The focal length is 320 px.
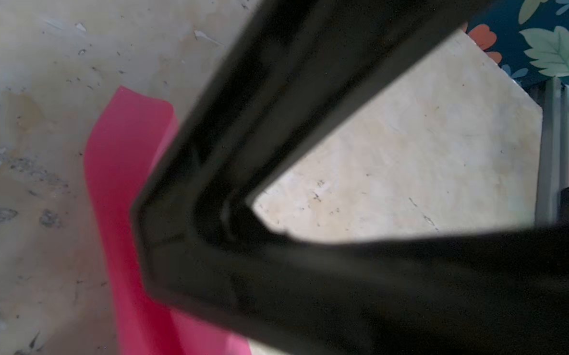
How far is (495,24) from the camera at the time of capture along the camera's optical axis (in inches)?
20.62

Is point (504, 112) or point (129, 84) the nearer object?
point (129, 84)

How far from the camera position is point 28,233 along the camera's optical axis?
0.339ft

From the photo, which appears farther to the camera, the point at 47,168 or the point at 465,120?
the point at 465,120

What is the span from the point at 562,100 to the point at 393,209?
1.302 ft

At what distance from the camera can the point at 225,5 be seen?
23.1cm

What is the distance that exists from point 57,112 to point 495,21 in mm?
572

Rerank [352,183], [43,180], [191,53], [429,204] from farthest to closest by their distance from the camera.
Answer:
[429,204] > [352,183] > [191,53] > [43,180]

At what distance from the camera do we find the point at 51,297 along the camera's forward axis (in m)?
0.100

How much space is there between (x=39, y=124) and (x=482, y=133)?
1.190 ft

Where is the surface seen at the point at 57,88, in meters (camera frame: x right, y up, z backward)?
(-0.107, 0.040, -0.134)

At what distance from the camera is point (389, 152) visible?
256 millimetres

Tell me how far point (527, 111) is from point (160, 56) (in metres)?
0.419

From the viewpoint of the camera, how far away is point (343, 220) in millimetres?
198

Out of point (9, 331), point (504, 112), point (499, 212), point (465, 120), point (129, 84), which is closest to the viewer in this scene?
point (9, 331)

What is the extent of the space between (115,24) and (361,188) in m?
0.175

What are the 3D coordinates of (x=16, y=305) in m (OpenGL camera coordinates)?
(-0.093, -0.042, -0.093)

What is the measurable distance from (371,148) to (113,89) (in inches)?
6.88

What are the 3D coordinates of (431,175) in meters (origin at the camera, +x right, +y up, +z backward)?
(0.105, 0.001, -0.271)

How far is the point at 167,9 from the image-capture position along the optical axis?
0.645ft

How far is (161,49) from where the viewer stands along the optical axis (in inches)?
7.06

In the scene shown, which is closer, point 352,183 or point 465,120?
point 352,183

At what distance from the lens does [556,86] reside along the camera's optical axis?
50.7 cm
